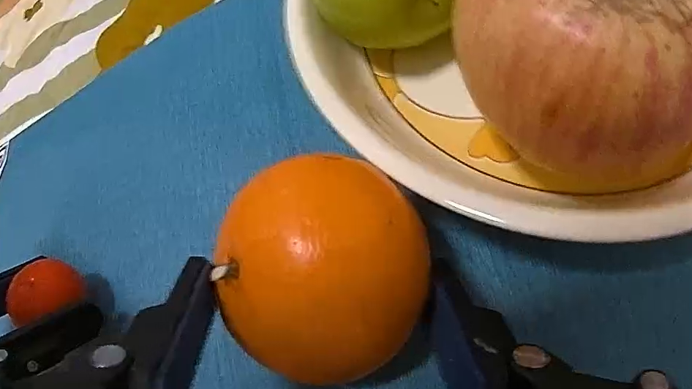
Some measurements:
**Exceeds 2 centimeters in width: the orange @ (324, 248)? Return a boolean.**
True

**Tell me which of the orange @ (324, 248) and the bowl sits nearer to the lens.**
The orange.

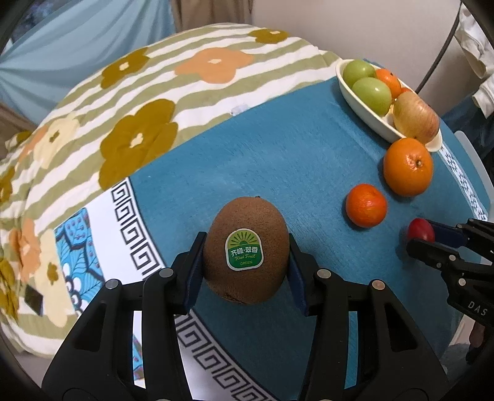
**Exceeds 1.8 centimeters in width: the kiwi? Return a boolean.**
True

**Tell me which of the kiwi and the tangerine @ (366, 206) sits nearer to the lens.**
The kiwi.

